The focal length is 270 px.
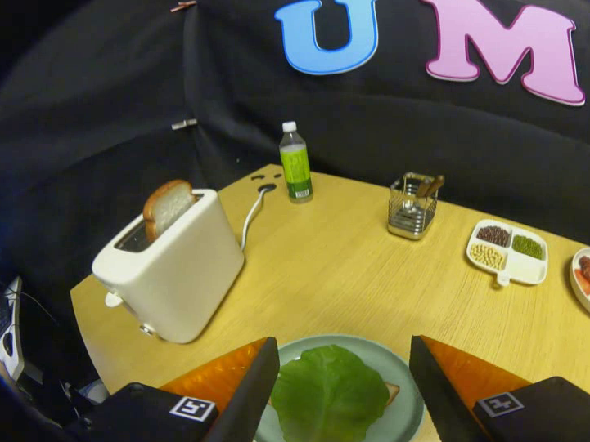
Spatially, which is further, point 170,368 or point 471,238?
point 471,238

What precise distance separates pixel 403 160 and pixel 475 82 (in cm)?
27.7

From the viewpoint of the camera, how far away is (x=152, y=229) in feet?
0.95

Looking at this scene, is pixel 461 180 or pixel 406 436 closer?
pixel 406 436

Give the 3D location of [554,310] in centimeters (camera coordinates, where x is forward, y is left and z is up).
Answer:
(23.6, -38.0, -14.9)

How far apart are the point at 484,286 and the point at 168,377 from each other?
1.612 feet

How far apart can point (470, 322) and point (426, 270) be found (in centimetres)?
12.3

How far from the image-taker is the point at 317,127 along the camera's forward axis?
0.69m

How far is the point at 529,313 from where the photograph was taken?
253 mm

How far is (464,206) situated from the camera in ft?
1.75

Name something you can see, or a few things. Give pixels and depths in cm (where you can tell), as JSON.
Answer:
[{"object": "white toaster", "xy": [176, 271], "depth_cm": 30.1}, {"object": "green-labelled bottle", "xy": [295, 163], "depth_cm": 56.7}, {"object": "grey-green plate", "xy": [401, 425], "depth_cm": 18.0}, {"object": "wooden table", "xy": [340, 278], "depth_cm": 40.2}, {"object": "wire holder", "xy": [412, 206]}]

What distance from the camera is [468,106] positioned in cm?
41.0

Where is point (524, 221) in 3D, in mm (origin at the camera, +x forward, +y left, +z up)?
(439, -507, 9)

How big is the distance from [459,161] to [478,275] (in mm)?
298

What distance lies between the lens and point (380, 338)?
0.30 meters

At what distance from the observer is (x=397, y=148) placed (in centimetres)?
57.4

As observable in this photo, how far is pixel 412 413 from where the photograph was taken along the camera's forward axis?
0.615ft

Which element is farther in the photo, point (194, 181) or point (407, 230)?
point (194, 181)
